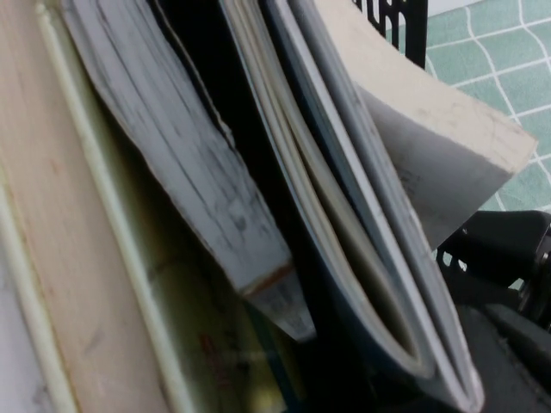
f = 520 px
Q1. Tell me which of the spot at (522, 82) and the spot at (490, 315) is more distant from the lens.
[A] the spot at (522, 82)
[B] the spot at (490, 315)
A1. [A] the spot at (522, 82)

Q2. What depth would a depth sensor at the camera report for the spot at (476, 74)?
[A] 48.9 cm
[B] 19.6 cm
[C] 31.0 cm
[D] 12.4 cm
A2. [A] 48.9 cm

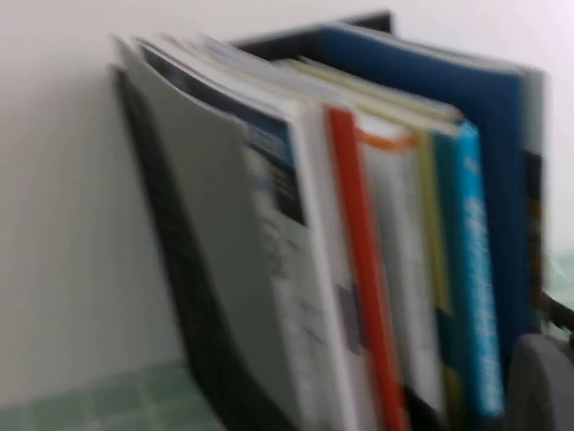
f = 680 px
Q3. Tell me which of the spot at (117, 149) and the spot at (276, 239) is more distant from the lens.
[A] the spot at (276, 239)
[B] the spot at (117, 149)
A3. [B] the spot at (117, 149)

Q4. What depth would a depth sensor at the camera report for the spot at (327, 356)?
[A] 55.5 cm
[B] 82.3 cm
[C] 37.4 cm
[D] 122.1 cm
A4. [C] 37.4 cm

